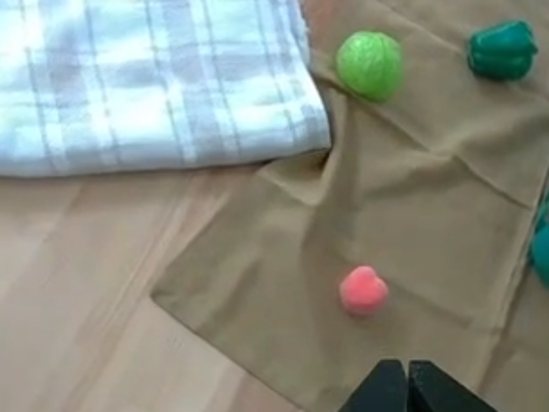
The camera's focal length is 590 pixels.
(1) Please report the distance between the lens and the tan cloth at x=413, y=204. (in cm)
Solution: ~44.9 cm
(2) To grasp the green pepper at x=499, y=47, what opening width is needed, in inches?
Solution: ~2.1 in
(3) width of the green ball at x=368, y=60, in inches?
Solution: ~1.9 in
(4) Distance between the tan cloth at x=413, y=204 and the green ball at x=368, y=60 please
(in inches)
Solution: ~4.4 in
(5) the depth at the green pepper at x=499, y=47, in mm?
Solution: ~479 mm
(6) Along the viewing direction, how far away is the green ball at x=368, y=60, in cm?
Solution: ~42.7 cm
